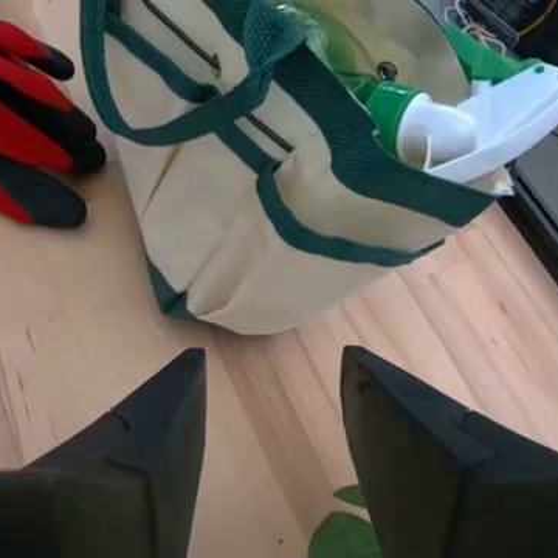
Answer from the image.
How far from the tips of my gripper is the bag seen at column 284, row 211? roughly 10.1 cm
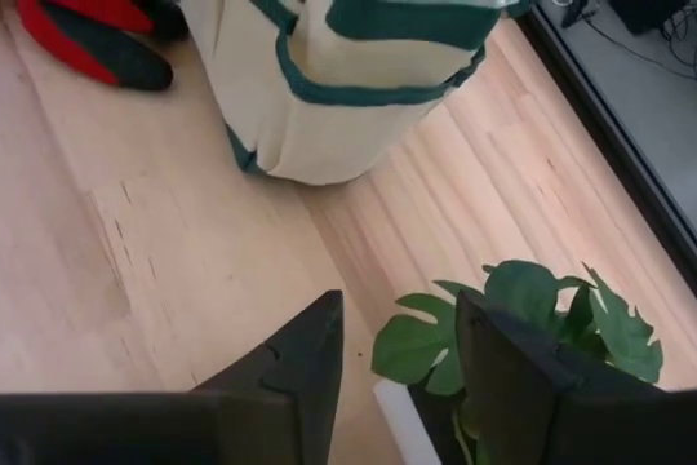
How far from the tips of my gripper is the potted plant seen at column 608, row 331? roughly 9.1 cm
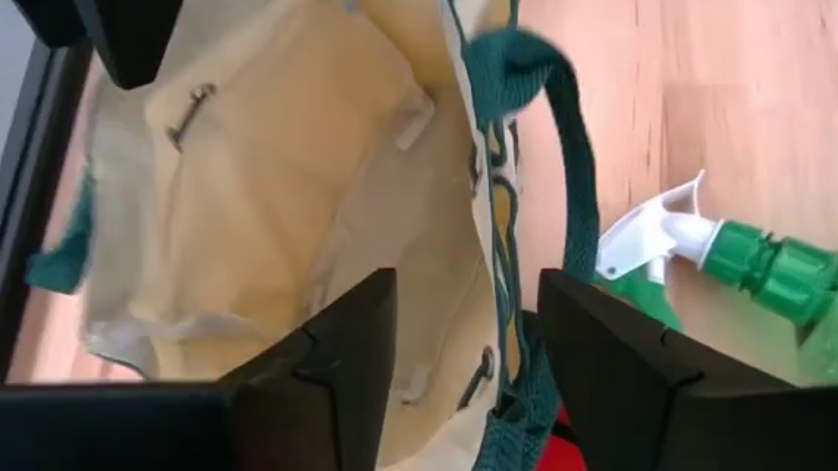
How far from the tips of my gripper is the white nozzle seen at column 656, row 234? roughly 16.4 cm
